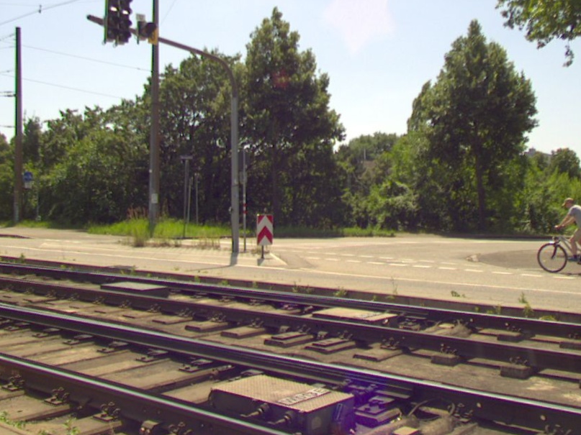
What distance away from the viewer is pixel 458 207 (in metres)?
44.0

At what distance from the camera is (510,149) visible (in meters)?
42.4

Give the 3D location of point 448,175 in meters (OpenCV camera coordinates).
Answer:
(11.25, -2.92, 51.26)

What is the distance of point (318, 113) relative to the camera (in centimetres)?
3749

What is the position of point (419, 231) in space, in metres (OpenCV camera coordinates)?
(7.18, 0.72, 40.49)

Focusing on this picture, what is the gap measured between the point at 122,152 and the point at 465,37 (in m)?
23.0

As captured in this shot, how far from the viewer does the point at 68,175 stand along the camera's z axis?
40318 millimetres

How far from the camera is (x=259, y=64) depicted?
3878 centimetres

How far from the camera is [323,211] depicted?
50345 mm

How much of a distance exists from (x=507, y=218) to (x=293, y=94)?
16.5 m

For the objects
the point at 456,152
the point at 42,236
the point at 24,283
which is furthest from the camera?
the point at 456,152

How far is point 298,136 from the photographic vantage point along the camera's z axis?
1523 inches

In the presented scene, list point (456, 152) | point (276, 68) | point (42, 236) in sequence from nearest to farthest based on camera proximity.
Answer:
point (42, 236) < point (276, 68) < point (456, 152)

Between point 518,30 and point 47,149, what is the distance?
30.1 m

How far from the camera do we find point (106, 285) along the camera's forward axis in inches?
488

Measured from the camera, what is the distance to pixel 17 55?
139 ft

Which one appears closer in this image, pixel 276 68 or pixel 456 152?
pixel 276 68

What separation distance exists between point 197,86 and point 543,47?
24.4 meters

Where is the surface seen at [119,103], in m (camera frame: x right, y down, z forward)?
(-10.81, -7.05, 44.95)

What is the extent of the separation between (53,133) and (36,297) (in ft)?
125

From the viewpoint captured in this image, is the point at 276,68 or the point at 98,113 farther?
the point at 98,113

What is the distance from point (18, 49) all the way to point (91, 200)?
402 inches

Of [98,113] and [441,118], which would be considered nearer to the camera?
[441,118]
